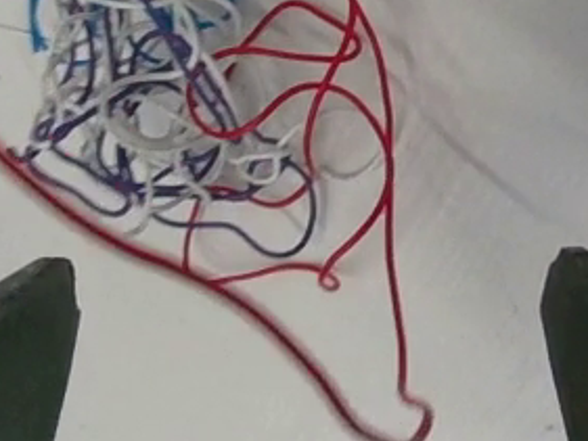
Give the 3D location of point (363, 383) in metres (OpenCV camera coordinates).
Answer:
(0.020, 0.047, 0.265)

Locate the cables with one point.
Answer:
[149, 84]

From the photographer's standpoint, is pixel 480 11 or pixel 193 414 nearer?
pixel 480 11

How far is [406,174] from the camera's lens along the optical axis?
0.791 ft

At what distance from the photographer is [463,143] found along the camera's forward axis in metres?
0.229

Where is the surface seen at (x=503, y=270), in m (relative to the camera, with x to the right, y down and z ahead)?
(0.053, 0.013, 0.230)

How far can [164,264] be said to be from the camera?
11.99 inches

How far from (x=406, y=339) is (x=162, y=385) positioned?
0.343ft

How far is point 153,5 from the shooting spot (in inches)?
9.24

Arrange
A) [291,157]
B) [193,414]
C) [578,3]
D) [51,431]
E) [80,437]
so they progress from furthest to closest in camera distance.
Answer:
[80,437] > [193,414] > [291,157] > [578,3] > [51,431]

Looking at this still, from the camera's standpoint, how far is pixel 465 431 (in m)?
0.247

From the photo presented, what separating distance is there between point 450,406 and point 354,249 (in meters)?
0.050

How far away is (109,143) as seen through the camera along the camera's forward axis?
0.253 meters

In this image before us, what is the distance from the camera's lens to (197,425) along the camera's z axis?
0.312 meters

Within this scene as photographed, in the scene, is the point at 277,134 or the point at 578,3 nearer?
the point at 578,3

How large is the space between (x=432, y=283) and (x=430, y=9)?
0.238 feet

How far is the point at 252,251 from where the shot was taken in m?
0.280
